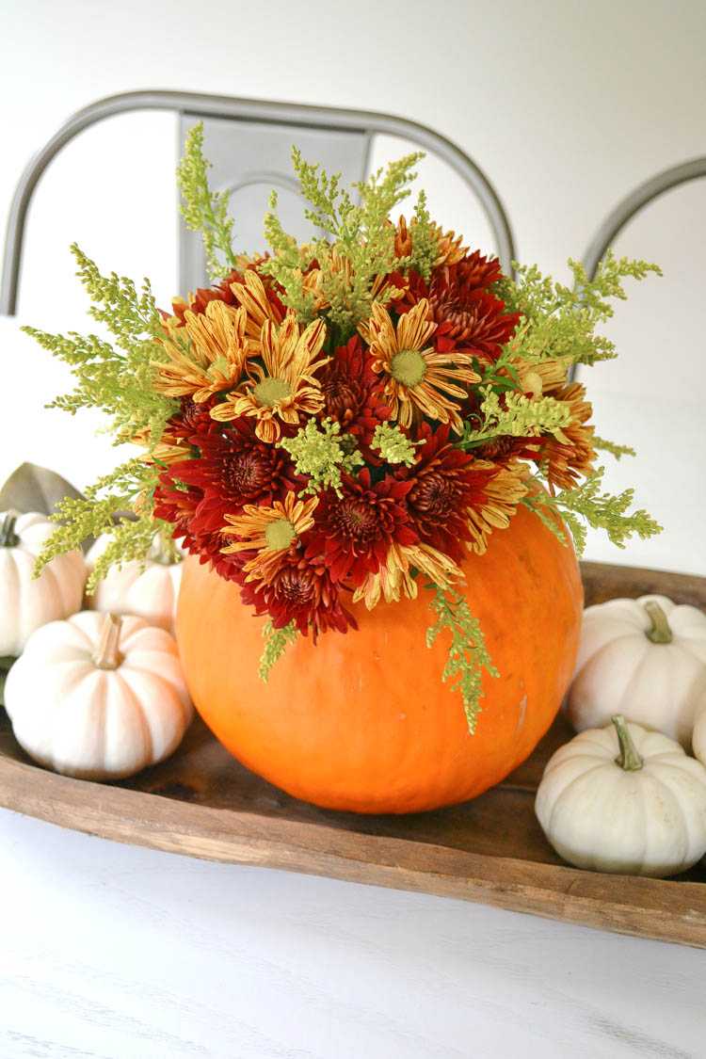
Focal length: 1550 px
Camera distance of the yellow daisy mum near column 417, row 366 (millimeters)? Number only. 702
Tell me how far into the scene the flower arrangement sits, measured from the camera. (Unit: millimeters) Number only. 698
depth check: the pumpkin vase vs the white mini pumpkin near column 137, row 586, which is farther white mini pumpkin
I'd like to know the distance between the goldenrod sprig near column 205, row 205 and the red chrysanthemum near column 456, row 493. (Unit: millimeters) Number only. 188
The goldenrod sprig near column 205, row 205 is how far from the camera (millimeters)? Number only. 748
How far apart, point to point, are the surface at column 434, row 285 and the flower arrangement near column 345, row 409 (millimeters)? Number only. 82
Length of the straight line joining the white mini pumpkin near column 137, row 586 and the surface at column 235, row 838 (millimeters)? Number only. 234
